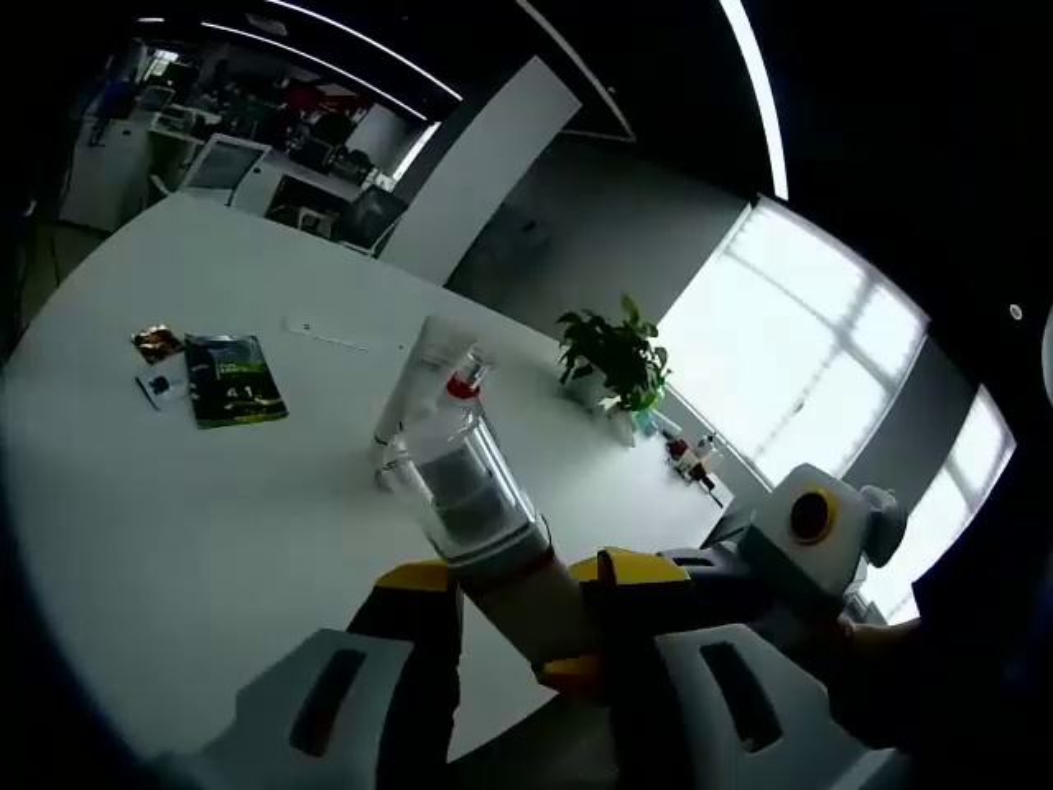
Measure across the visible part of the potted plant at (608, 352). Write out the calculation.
Actual size ≈ 33.5 cm
Edge pixels: (597, 315), (628, 413)
Size in pixels = sqrt((628 - 597)^2 + (413 - 315)^2) = 103 px
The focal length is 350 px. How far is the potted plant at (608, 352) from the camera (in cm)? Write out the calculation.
Depth = focal length * actual size / size in pixels = 350 * 33.5 / 103 = 113.8 cm
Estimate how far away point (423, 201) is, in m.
2.421
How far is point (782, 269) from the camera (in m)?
1.969
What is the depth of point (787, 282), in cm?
194.1
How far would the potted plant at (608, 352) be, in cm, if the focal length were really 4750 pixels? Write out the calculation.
Depth = focal length * actual size / size in pixels = 4750 * 33.5 / 103 = 1544.9 cm
